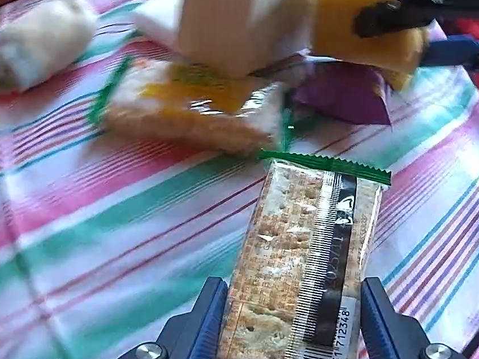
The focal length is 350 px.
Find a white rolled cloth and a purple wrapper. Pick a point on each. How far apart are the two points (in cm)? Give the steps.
White rolled cloth: pixel (40, 41), depth ≈ 15.1 cm
Purple wrapper: pixel (345, 98), depth ≈ 20.1 cm
Offset in the image plane ≈ 18.3 cm
Depth offset = 20.1 - 15.1 = 5.0 cm
Straight-line distance = sqrt(offset in the image plane^2 + depth offset^2) = sqrt(18.3^2 + 5.0^2) = 19.0 cm
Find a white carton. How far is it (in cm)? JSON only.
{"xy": [238, 24], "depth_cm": 16.5}
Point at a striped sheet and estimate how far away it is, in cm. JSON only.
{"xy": [46, 250], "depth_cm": 12.0}
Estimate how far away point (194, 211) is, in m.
0.15
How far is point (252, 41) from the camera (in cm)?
17.6
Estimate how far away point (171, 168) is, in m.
0.16
